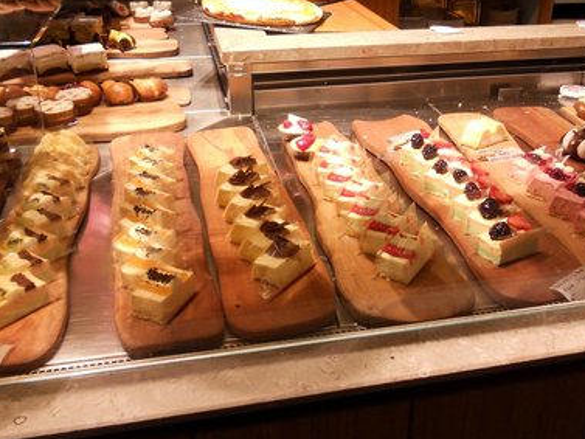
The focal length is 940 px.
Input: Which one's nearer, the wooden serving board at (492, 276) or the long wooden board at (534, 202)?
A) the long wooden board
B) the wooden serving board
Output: B
